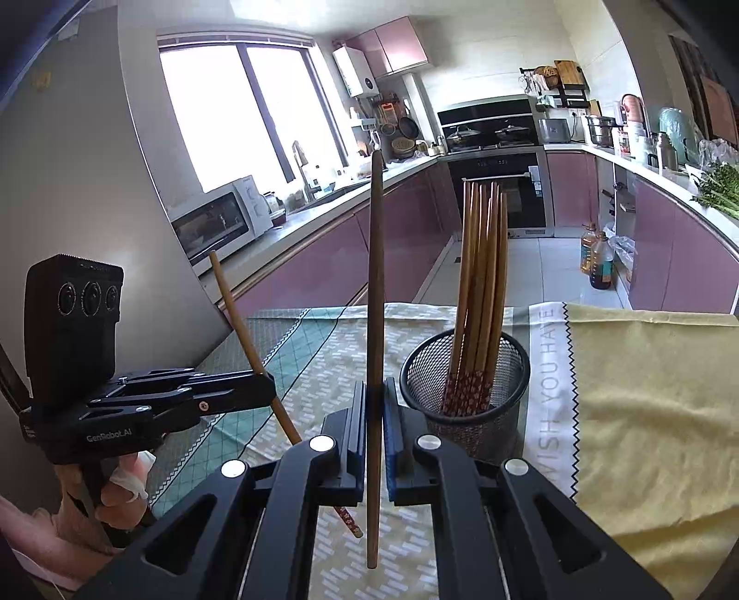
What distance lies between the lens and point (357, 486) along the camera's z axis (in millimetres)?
69

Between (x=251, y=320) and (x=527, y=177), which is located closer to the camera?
(x=251, y=320)

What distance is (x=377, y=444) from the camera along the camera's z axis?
0.365 ft

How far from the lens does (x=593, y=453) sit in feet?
0.539

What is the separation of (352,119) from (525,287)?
6.202 ft

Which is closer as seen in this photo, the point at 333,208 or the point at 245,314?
the point at 245,314

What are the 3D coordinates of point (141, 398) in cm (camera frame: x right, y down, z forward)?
(-11.5, 3.9, 10.3)

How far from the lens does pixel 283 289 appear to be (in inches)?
33.52

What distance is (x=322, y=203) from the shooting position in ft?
4.797

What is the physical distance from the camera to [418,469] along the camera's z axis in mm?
73

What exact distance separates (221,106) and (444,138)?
6.437 ft

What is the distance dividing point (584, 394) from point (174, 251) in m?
0.708

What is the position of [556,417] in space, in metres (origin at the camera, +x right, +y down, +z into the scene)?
(0.171, 0.090, 0.210)

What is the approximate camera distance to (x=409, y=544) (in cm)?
16.7

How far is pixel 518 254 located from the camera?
6.325 feet

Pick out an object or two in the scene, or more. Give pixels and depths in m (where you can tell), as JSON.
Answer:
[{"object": "darker chopstick", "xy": [377, 276], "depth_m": 0.109}, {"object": "microwave", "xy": [221, 226], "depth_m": 0.853}, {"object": "yellow cloth", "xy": [647, 393]}, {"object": "mesh holder", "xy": [508, 350]}]

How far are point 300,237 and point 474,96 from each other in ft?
7.902

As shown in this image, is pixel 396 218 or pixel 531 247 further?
pixel 531 247
